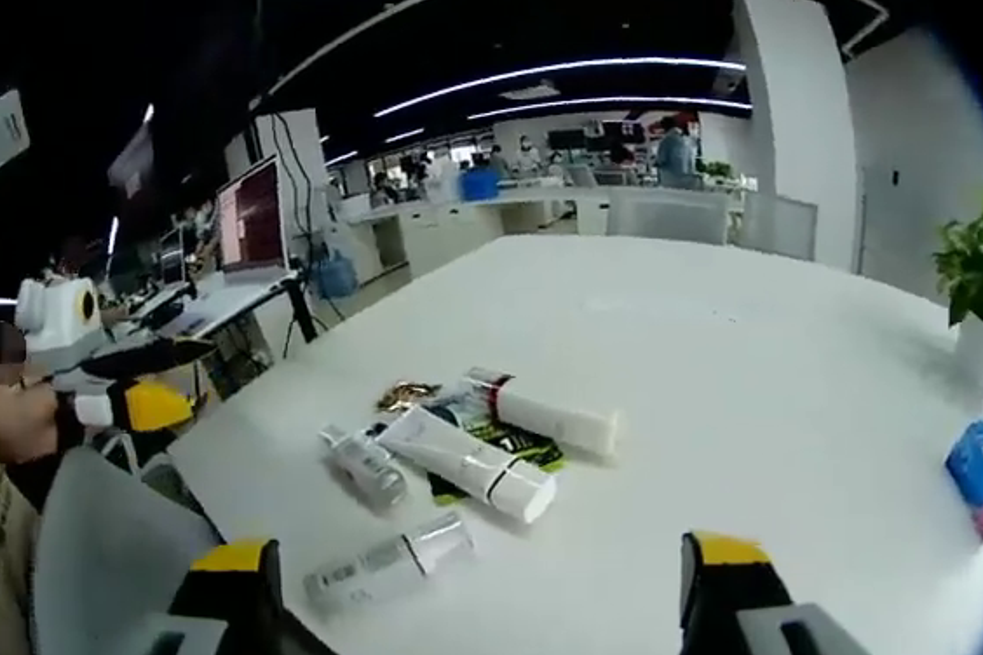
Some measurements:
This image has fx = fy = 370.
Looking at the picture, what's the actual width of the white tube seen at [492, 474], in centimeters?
4.1 cm
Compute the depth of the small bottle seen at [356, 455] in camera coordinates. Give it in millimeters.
315 mm
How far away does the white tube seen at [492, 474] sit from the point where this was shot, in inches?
10.7 in
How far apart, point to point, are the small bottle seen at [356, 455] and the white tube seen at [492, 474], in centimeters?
12.9 cm
